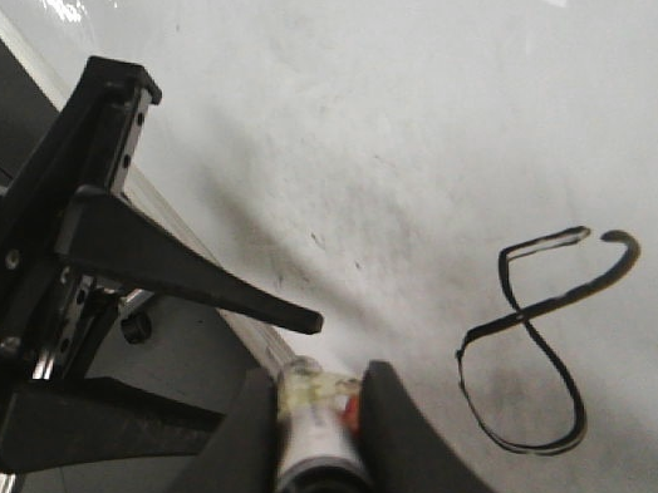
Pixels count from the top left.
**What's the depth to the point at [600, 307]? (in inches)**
Roughly 6.9in

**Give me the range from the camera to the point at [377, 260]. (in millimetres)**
Roughly 236mm

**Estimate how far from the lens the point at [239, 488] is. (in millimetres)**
Roughly 74mm

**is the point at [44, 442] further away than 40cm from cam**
No

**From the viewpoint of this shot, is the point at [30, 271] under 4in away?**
No

